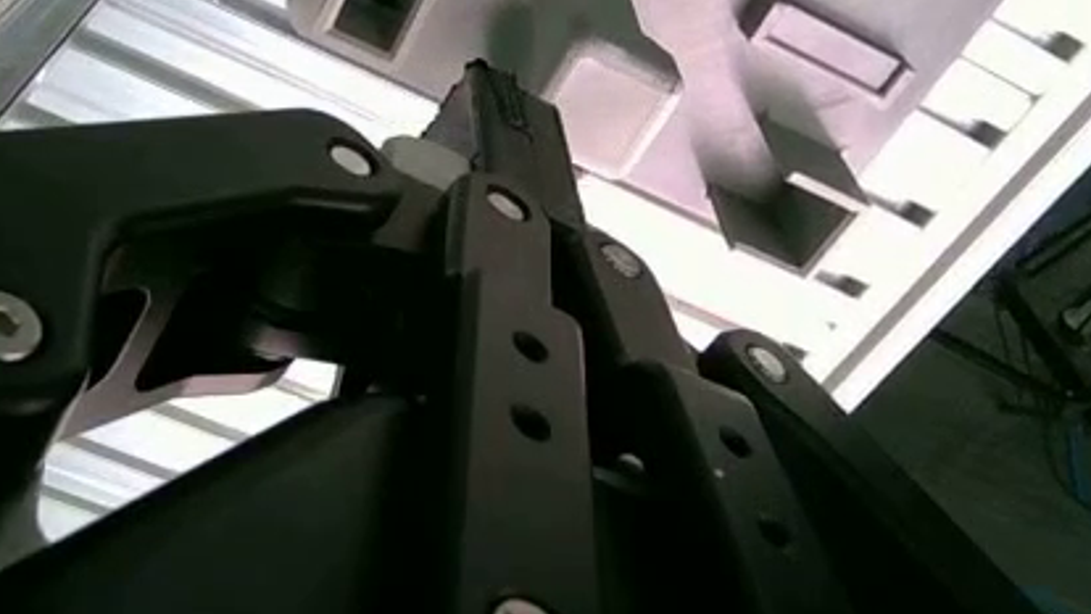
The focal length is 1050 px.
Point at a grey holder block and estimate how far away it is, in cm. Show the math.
Position in the image: (797, 225)
Edge pixels: (747, 248), (827, 148)
Size in the image = sqrt((827 - 747)^2 + (248 - 148)^2) = 128 px
Actual size: about 4.6 cm
Distance = focal length * actual size / size in the image = 1050 * 4.6 / 128 = 37.7 cm
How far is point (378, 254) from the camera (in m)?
0.118
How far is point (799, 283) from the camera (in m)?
0.426
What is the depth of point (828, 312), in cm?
43.3
